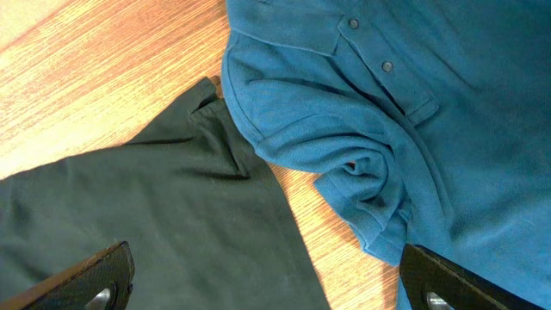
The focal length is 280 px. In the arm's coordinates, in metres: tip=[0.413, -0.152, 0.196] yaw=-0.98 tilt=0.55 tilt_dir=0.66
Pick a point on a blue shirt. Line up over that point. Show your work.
Blue shirt: at (387, 91)
Going straight down, the gripper lands at: (281, 210)
Gap right in the picture: about 0.113 m
Gap up in the picture: about 0.128 m
Picture right, in the arm's axes = (cos(yaw), sin(yaw)) = (cos(-0.98), sin(-0.98)) = (0.557, -0.830)
Picture up, in the arm's axes = (-sin(yaw), cos(yaw)) = (0.830, 0.557)
Move = gap right * picture right + gap up * picture up = 0.113 * (0.557, -0.830) + 0.128 * (0.830, 0.557) = (0.169, -0.022) m
Target = tip + move = (0.413, -0.152) + (0.169, -0.022) = (0.582, -0.174) m
Length of the move = sqrt(0.169^2 + (-0.022)^2) = 0.170 m
Lined up before the move (within 0.02 m)? 0.170 >= 0.02, so no
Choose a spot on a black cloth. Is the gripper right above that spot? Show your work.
Black cloth: at (176, 193)
Going straight down, the gripper lands at: (281, 210)
Gap right in the picture: about -0.115 m
Gap up in the picture: about 0.017 m
Picture right, in the arm's axes = (cos(yaw), sin(yaw)) = (cos(-0.98), sin(-0.98)) = (0.557, -0.830)
Picture up, in the arm's axes = (-sin(yaw), cos(yaw)) = (0.830, 0.557)
Move = gap right * picture right + gap up * picture up = -0.115 * (0.557, -0.830) + 0.017 * (0.830, 0.557) = (-0.050, 0.105) m
Target = tip + move = (0.413, -0.152) + (-0.050, 0.105) = (0.363, -0.047) m
Length of the move = sqrt((-0.050)^2 + 0.105^2) = 0.116 m
Lined up (within 0.02 m)? 0.116 >= 0.02, so no
